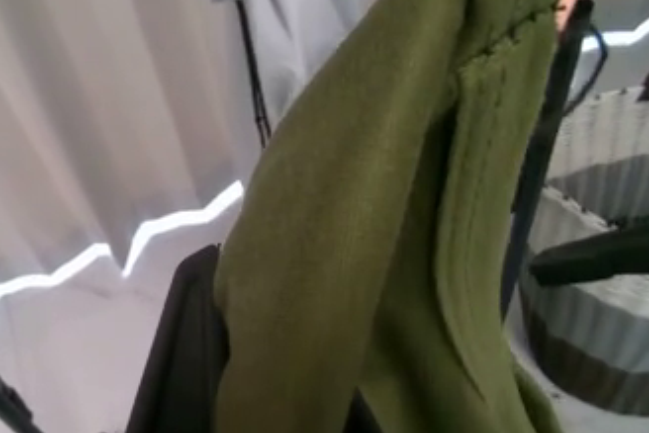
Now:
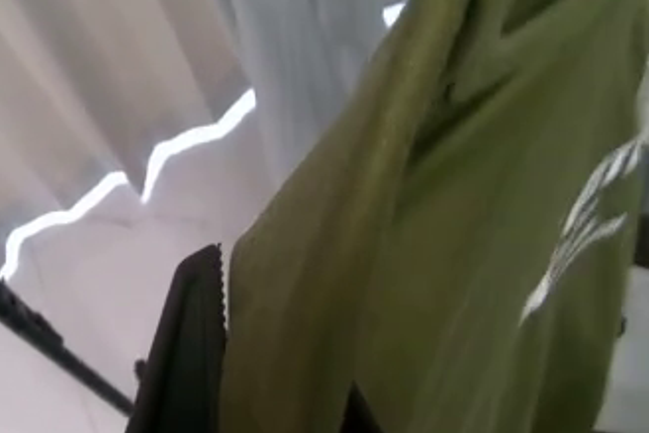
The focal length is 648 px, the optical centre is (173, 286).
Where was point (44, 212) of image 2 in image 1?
[25, 273]
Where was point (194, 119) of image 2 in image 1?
[182, 203]
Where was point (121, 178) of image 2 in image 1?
[105, 250]
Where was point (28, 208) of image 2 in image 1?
[10, 267]
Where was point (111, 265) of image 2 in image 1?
[84, 334]
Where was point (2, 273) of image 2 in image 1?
out of view
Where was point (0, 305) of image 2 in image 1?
out of view
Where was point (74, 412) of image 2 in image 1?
out of view
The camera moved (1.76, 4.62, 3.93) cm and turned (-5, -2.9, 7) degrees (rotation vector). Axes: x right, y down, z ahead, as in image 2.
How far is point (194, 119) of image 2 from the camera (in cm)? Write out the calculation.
Same point in image 1: (182, 203)
Lens distortion: small
Without the rotation = (182, 203) rotated by (5, 2.9, -7) degrees = (201, 142)
Parallax in y = 142 - 119 = 23 px
Pixels from centre = 142 - 286 = -144 px
Depth = (focal length * move down - pixels from centre * move ahead) / parallax = (648 * 4.62 - (-144) * 3.93) / 23 = (2993.76 - (-565.92)) / 23 = 3559.68 / 23 = 154.8 cm
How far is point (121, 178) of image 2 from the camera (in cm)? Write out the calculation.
Same point in image 1: (105, 250)
Lens distortion: small
Without the rotation = (105, 250) rotated by (5, 2.9, -7) degrees = (130, 200)
Parallax in y = 200 - 178 = 22 px
Pixels from centre = 200 - 286 = -86 px
Depth = (focal length * move down - pixels from centre * move ahead) / parallax = (648 * 4.62 - (-86) * 3.93) / 22 = (2993.76 - (-337.98)) / 22 = 3331.74 / 22 = 151.4 cm
